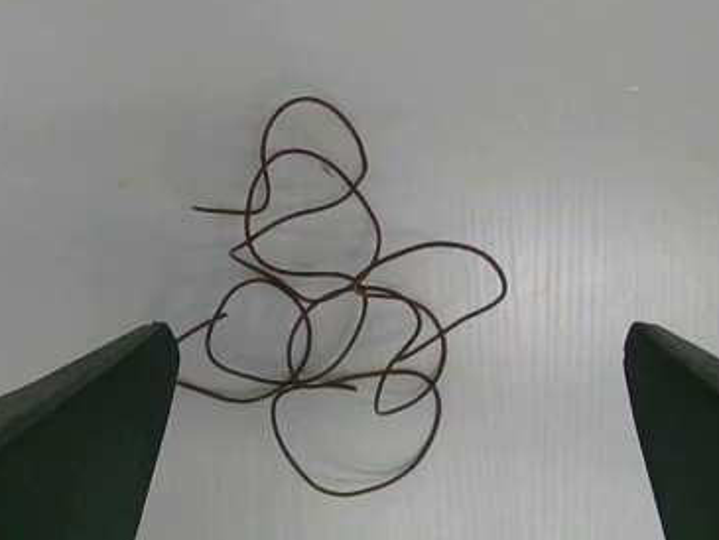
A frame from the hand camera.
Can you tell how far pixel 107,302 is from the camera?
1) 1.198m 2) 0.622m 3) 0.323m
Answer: 3) 0.323m
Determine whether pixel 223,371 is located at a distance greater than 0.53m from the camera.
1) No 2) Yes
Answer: 1) No
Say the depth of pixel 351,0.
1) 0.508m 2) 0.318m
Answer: 2) 0.318m
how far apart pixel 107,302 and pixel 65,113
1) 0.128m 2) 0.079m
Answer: 2) 0.079m
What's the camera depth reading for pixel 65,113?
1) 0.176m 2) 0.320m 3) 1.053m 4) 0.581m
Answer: 2) 0.320m
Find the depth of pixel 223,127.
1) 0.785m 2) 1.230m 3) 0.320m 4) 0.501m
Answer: 3) 0.320m
